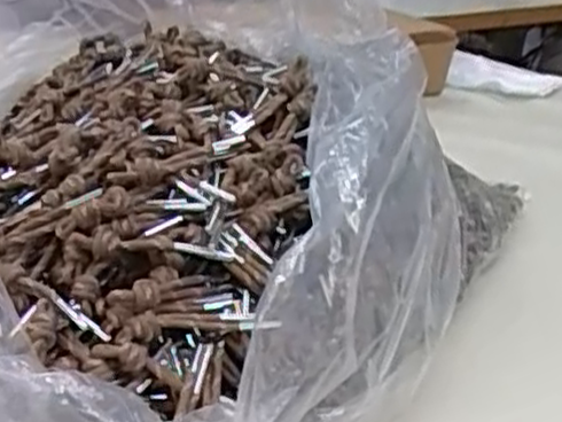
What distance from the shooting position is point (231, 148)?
0.528m

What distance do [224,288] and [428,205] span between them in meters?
0.151

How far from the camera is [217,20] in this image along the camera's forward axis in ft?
2.447

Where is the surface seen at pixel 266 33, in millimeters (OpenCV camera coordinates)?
(-15, -149, 725)

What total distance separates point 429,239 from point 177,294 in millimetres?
169

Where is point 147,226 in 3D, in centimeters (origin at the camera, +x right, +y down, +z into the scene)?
(-7.9, 0.9, 48.1)

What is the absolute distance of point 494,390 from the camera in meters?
0.541

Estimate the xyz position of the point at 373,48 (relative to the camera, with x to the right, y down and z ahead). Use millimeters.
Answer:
(61, -111, 604)

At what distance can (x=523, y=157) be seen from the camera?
3.130 ft

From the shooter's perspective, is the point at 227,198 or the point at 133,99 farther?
the point at 133,99

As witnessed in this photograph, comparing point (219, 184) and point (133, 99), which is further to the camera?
point (133, 99)

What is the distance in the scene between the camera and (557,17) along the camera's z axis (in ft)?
6.518

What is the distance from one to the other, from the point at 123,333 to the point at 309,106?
223mm

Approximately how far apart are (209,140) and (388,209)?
4.73 inches

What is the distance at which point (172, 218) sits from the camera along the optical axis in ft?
1.601

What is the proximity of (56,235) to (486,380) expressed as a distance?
0.290 metres

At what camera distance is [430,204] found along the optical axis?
1.826 ft

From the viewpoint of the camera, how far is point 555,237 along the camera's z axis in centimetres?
76.3

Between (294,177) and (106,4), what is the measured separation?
34.7cm

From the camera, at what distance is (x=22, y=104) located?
0.694 m
